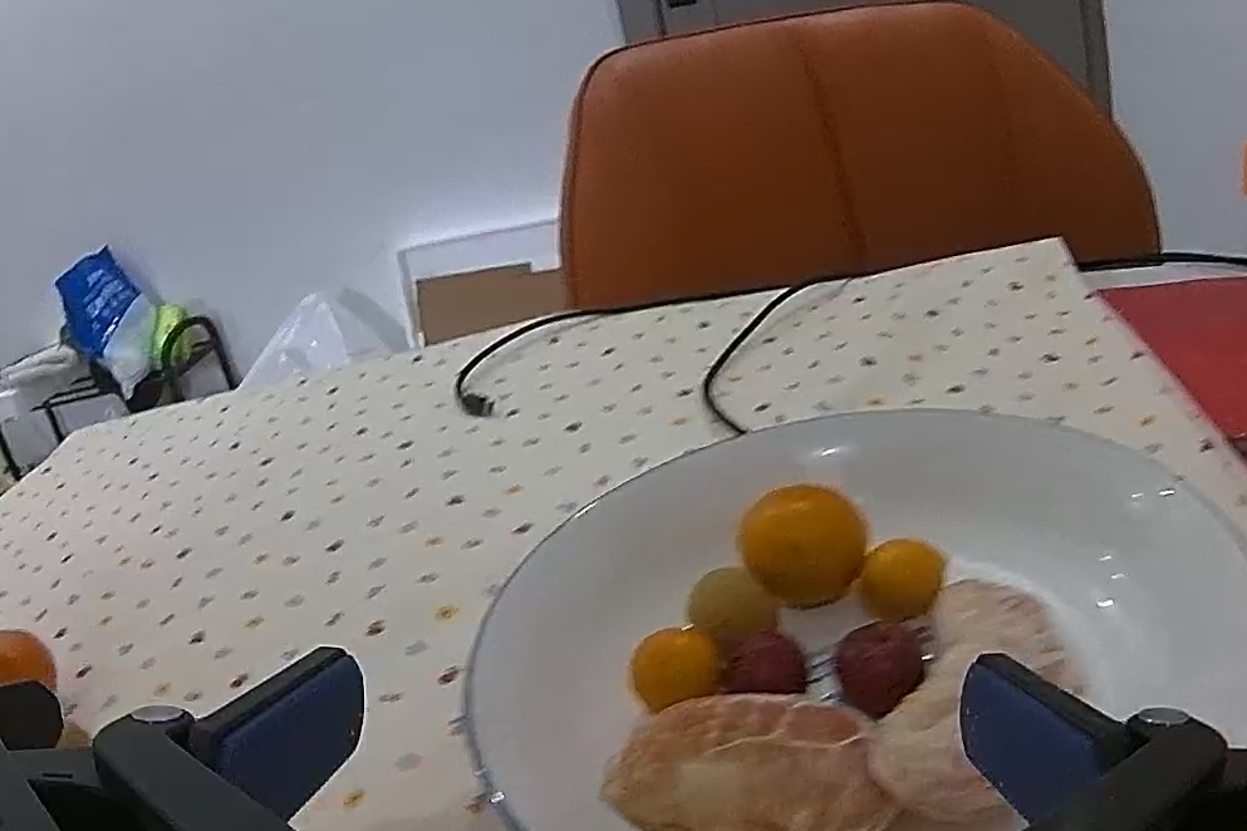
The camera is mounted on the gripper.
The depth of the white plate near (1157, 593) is 228 mm.
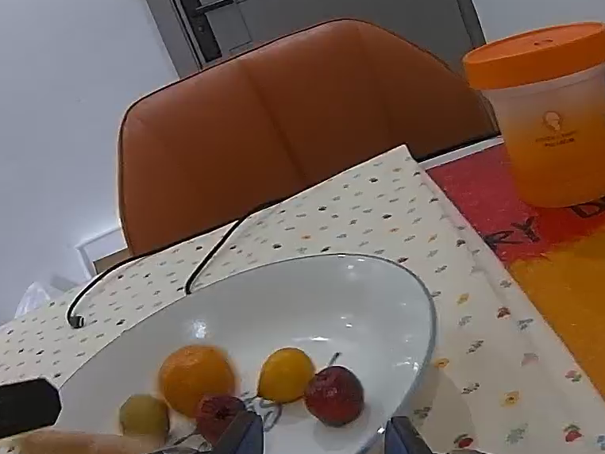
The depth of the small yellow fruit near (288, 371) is 268 mm.
